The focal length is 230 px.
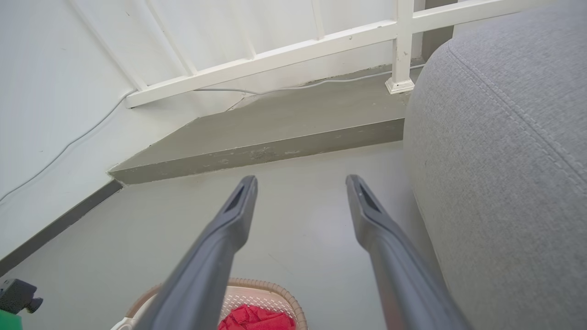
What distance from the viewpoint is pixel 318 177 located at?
23.11 inches

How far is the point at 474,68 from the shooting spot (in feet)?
0.706

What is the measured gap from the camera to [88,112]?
661 millimetres

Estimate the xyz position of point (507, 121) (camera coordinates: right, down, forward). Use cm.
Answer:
(16.5, -3.4, 16.8)

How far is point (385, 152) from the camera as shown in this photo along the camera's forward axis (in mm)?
579

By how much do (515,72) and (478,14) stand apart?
0.465 m

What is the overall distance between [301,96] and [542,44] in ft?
2.047

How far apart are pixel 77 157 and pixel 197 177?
1.261ft

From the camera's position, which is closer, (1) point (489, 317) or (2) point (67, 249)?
(1) point (489, 317)

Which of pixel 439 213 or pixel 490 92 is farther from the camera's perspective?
pixel 439 213

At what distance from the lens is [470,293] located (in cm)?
19.9

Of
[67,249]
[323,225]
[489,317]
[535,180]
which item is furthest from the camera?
[67,249]

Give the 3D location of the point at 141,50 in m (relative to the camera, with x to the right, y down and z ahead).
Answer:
(-0.477, -0.356, 0.681)

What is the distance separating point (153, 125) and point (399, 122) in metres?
0.805

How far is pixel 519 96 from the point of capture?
169 mm

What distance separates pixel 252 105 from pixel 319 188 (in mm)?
440

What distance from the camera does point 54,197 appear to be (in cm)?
69.0

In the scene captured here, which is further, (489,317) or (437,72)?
(437,72)

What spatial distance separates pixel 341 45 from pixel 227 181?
487 millimetres

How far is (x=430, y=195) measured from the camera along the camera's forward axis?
27.2cm

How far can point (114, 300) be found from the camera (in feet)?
1.639

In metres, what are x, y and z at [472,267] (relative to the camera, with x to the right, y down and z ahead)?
(0.156, 0.091, 0.191)

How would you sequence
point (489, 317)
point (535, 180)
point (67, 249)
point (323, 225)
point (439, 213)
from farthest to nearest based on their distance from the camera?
point (67, 249)
point (323, 225)
point (439, 213)
point (489, 317)
point (535, 180)
